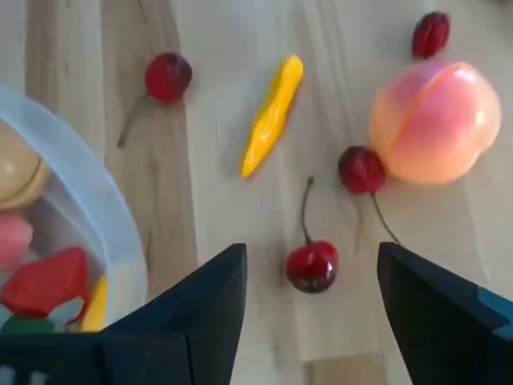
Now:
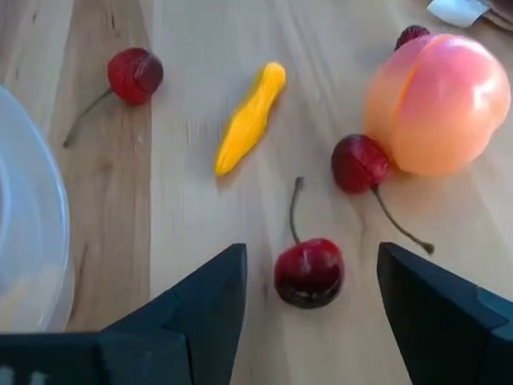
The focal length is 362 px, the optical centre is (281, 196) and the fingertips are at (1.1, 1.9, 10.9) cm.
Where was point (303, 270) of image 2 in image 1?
[309, 267]
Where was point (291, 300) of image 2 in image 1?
[300, 287]
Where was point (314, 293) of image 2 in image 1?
[316, 284]
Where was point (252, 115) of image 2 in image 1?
[271, 121]
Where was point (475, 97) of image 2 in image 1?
[462, 135]
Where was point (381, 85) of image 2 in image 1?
[383, 114]
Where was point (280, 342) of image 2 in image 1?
[292, 320]
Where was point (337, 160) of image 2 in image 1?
[342, 168]
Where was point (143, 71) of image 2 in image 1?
[175, 77]
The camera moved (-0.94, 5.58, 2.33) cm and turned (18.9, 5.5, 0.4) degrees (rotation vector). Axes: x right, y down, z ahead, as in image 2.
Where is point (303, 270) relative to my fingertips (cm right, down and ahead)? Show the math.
Same point in image 1: (309, 267)
Lens distortion: small
Without the rotation = (309, 267) rotated by (-18.9, -5.5, -0.4) degrees = (276, 404)
Parallax in y = 404 - 270 = 134 px
Pixels from centre = 404 - 196 = 208 px
Depth = (focal length * move down - pixels from centre * move ahead) / parallax = (362 * 5.58 - 208 * 2.33) / 134 = (2019.96 - 484.64) / 134 = 1535.32 / 134 = 11.5 cm
Right of the camera = (x - centre x) * depth / focal length = (303 - 281) * 11.5 / 362 = 0.7 cm
Down from the camera = (y - centre y) * depth / focal length = (270 - 196) * 11.5 / 362 = 2.4 cm
Offset = (right, down, depth) - fingertips = (0.7, 2.4, 11.5) - (1.1, 1.9, 10.9) = (-0.4, 0.5, 0.6) cm
If I closed now, would that point be between the fingertips? yes
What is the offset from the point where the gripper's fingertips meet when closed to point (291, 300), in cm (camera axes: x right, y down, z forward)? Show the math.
Same point in image 1: (300, 287)
Lens distortion: small
Without the rotation = (300, 287) rotated by (-18.9, -5.5, -0.4) degrees = (266, 431)
Parallax in y = 431 - 300 = 131 px
Pixels from centre = 431 - 196 = 235 px
Depth = (focal length * move down - pixels from centre * move ahead) / parallax = (362 * 5.58 - 235 * 2.33) / 131 = (2019.96 - 547.55) / 131 = 1472.41 / 131 = 11.2 cm
Right of the camera = (x - centre x) * depth / focal length = (291 - 281) * 11.2 / 362 = 0.3 cm
Down from the camera = (y - centre y) * depth / focal length = (300 - 196) * 11.2 / 362 = 3.2 cm
Offset = (right, down, depth) - fingertips = (0.3, 3.2, 11.2) - (1.1, 1.9, 10.9) = (-0.8, 1.3, 0.3) cm
If I closed now, would that point be between the fingertips? maybe
